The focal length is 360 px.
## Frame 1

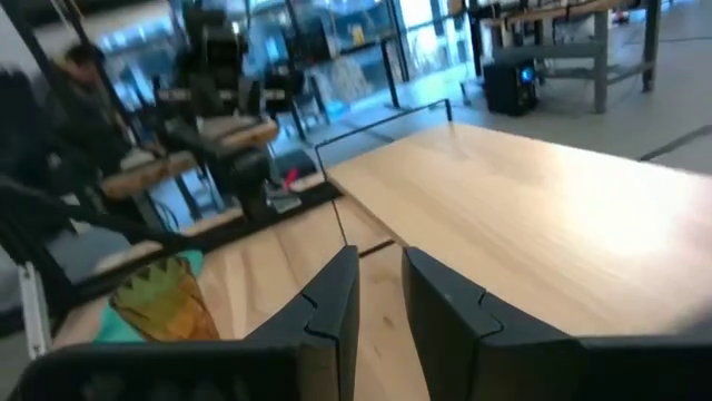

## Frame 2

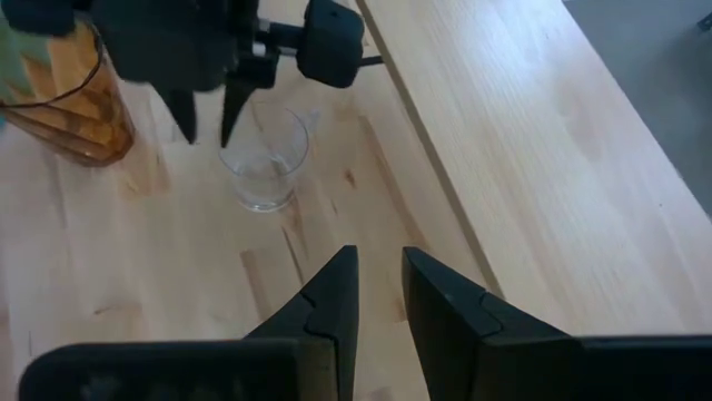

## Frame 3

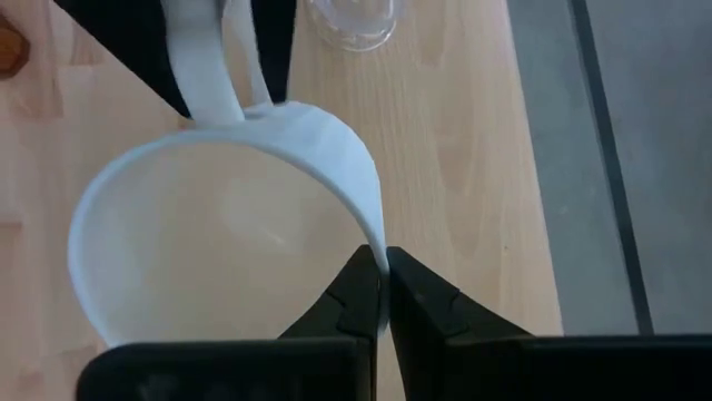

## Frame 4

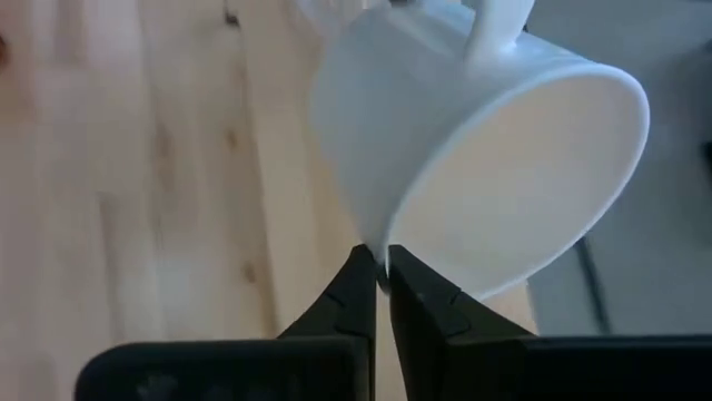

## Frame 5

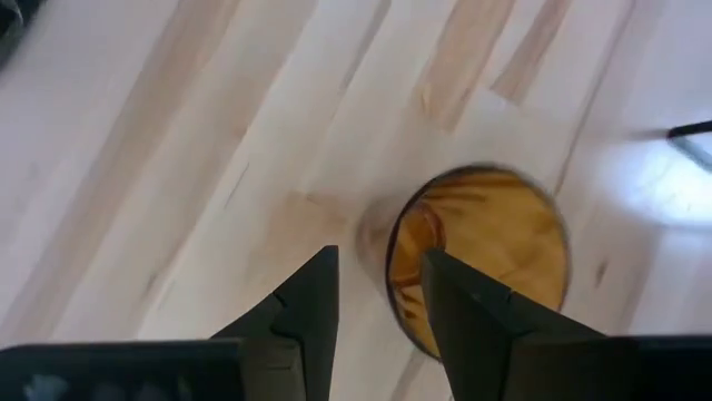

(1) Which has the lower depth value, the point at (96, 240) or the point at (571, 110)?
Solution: The point at (96, 240).
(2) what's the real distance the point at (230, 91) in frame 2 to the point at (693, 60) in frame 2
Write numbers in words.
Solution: Two hundred seventy-seven centimetres.
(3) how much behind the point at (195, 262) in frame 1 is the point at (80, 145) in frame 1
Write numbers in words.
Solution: Ninety-six centimetres.
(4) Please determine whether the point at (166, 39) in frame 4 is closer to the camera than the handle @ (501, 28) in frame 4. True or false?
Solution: False.
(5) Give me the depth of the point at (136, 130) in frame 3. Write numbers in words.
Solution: Thirty-five centimetres.
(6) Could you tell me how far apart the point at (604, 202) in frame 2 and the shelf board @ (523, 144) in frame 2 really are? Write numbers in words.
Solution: Seven centimetres.
